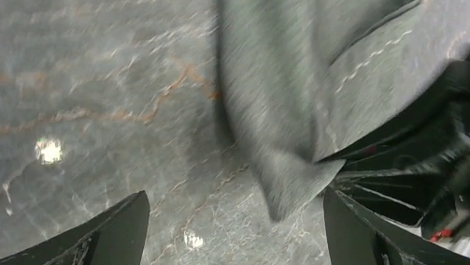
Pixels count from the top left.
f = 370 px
axial distance tip to the dark grey napkin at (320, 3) = 7.2 inches
side offset from the jaws to the dark grey napkin = 2.5 inches right
